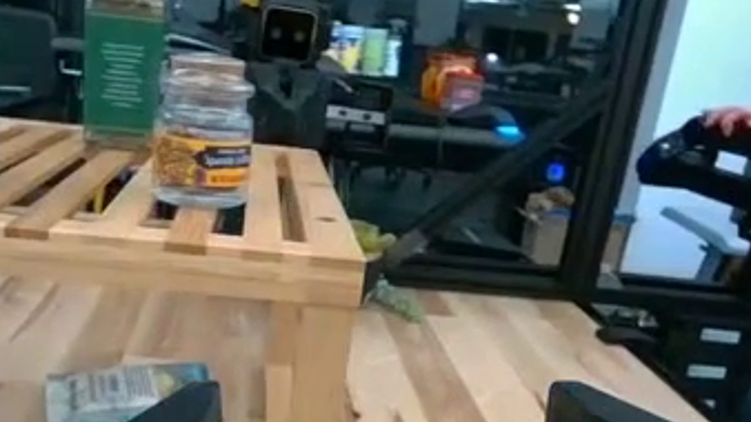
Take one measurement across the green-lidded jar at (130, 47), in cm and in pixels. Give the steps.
Real size ~ 4.2 cm
Endpoints: (84, 46), (164, 48)
Size in pixels = sqrt((164 - 84)**2 + (48 - 46)**2) = 80 px
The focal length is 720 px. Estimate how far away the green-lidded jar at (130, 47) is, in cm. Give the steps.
Depth = focal length * real size / size in pixels = 720 * 4.2 / 80 = 37.8 cm
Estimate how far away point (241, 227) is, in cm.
28.1
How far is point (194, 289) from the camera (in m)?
0.253
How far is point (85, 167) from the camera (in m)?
0.348
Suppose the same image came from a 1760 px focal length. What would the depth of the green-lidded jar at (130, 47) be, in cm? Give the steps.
Depth = focal length * real size / size in pixels = 1760 * 4.2 / 80 = 92.4 cm
